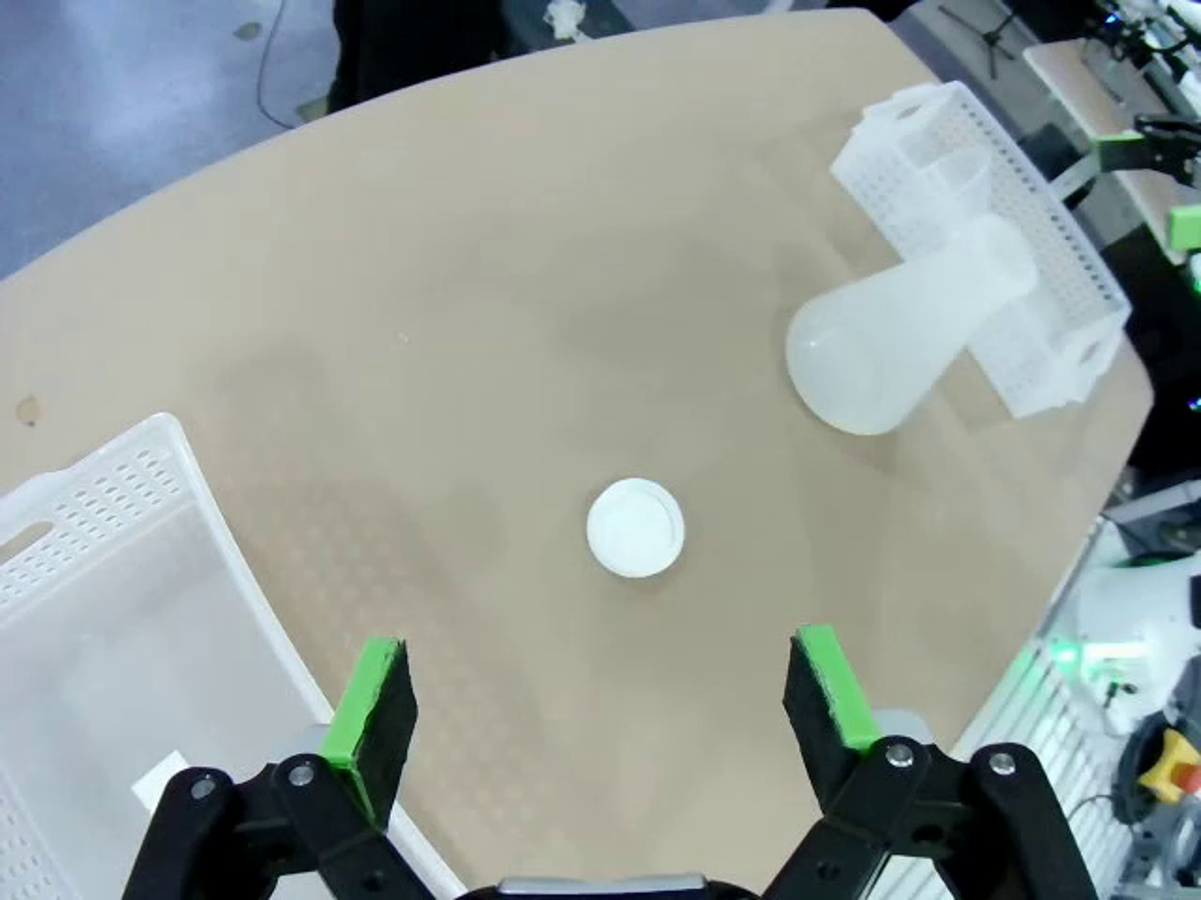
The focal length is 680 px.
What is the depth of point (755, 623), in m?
0.376
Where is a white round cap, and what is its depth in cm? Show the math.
Pixel: (635, 524)
Opposite edges: (586, 528), (685, 528)
Size in the image = 685 - 586 = 99 px
Physical size ≈ 5.5 cm
Distance from the camera = focal length * physical size / size in the image = 680 * 5.5 / 99 = 37.8 cm
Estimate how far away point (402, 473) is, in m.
0.341
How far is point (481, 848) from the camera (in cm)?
29.6
